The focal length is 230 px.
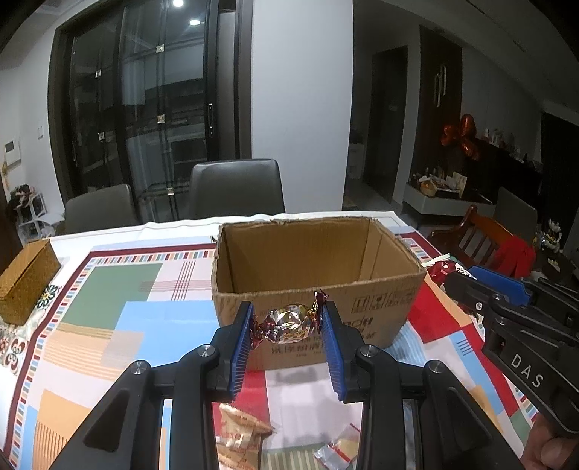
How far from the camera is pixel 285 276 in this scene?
14.59 inches

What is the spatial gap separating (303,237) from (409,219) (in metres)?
2.40

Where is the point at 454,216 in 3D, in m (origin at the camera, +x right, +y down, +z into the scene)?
(1.906, -0.240, 2.189)

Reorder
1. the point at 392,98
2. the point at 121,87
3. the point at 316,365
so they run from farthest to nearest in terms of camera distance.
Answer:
the point at 392,98 > the point at 121,87 > the point at 316,365

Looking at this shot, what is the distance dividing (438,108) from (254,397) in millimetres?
2819

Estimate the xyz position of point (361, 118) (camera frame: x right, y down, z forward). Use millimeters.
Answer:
(1115, -1820, 3160)

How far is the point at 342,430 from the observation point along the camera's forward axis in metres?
0.20

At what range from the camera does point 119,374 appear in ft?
0.74

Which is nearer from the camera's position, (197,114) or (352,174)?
(197,114)

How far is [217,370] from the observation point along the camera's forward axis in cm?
6.5

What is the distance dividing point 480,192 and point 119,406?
334.4 centimetres

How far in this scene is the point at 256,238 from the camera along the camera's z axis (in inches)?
12.97

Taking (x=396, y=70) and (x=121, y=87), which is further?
(x=396, y=70)

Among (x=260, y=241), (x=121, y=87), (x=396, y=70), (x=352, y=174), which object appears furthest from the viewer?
(x=352, y=174)

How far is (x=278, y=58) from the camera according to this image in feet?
3.34

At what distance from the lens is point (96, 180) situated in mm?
1299

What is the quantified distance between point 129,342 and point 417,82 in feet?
9.53

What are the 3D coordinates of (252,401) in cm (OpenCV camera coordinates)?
(-4.7, 20.7, 23.1)

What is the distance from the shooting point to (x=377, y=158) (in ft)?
10.11

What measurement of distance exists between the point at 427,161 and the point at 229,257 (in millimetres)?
2639

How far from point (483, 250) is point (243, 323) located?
253.0 centimetres

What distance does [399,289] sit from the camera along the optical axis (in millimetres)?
224
